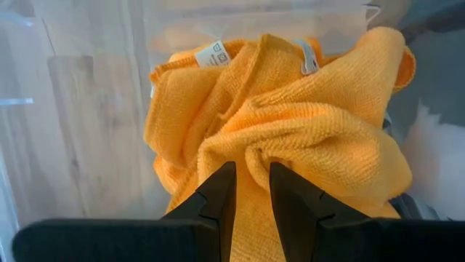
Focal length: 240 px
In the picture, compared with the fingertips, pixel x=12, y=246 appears lower.
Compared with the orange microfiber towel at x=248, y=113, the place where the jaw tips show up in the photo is lower.
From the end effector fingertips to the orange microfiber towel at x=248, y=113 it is 0.03 meters.
